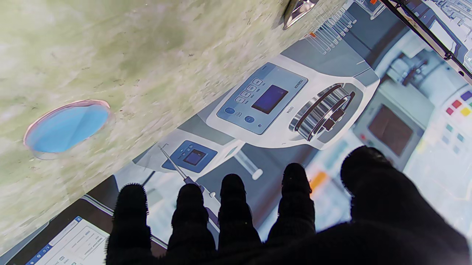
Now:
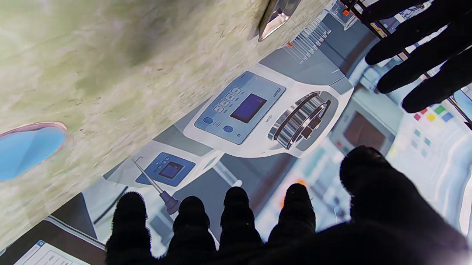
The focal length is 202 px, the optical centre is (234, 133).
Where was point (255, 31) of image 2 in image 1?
[280, 19]
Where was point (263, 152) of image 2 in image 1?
[284, 143]
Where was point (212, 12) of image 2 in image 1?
out of view
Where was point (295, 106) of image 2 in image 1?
[317, 97]
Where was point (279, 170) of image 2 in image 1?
[299, 161]
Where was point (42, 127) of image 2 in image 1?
[91, 104]
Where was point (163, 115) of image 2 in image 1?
[189, 103]
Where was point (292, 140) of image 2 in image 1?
[313, 132]
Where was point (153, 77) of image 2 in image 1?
[184, 63]
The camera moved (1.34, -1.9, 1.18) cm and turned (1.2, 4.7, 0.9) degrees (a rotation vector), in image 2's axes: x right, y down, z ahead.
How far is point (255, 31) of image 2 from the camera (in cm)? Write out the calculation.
Match in image 1: (280, 19)
Lens distortion: small
Without the rotation = (280, 19) rotated by (-1.2, -4.7, -0.9) degrees = (261, 26)
Disparity in x = 261 − 255 = 6 px, too small to triangulate
Depth ≈ 44.1 cm
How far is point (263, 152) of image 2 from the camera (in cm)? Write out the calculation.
Match in image 1: (284, 143)
Lens distortion: small
Without the rotation = (284, 143) rotated by (-1.2, -4.7, -0.9) degrees = (267, 146)
Disparity in y = 146 − 152 = -6 px, too small to triangulate
Depth ≈ 65.6 cm
